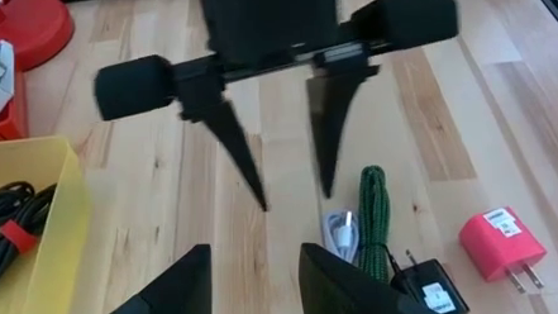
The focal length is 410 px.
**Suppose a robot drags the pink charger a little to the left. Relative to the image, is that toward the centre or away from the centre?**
Toward the centre.

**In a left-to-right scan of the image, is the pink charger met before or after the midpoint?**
After.

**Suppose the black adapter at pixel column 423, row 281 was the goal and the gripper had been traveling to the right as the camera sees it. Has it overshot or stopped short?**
Stopped short.

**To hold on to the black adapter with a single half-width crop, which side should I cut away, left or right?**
Left.

